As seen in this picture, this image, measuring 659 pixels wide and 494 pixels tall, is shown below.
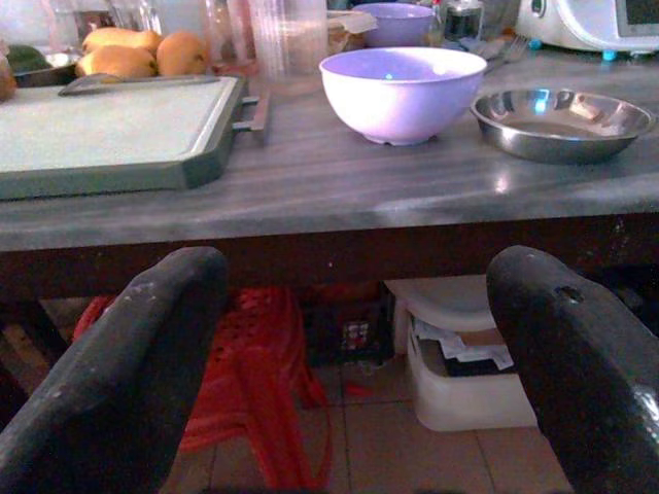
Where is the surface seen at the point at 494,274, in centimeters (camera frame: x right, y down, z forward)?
(3.8, 0.6, 9.8)

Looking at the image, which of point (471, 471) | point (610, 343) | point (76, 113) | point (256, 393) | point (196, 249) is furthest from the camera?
point (471, 471)

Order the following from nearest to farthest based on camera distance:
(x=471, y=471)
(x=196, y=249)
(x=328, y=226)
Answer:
(x=196, y=249) → (x=328, y=226) → (x=471, y=471)

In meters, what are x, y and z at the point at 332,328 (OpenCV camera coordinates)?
(-0.004, 0.180, 0.949)

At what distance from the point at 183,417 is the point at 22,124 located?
17.65 inches

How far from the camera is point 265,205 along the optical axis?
29.1cm

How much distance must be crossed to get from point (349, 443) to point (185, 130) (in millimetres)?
736

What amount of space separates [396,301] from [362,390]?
0.748ft

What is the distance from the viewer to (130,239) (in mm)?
287

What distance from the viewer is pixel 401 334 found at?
0.93m

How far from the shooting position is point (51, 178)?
0.990 ft

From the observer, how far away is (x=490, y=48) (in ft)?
2.04

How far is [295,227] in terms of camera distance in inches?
11.38

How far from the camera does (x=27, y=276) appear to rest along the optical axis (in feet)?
0.99

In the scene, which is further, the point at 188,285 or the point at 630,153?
the point at 630,153

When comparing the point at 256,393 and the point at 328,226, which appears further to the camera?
the point at 256,393

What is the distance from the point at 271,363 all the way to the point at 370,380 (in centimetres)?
49.2

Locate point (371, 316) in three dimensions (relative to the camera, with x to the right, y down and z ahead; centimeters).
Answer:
(8.4, 15.0, 93.6)

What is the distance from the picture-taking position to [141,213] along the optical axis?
289mm

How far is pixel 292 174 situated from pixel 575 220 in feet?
0.69

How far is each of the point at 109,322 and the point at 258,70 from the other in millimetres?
541

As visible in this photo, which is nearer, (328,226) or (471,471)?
(328,226)

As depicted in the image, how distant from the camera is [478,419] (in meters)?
0.89
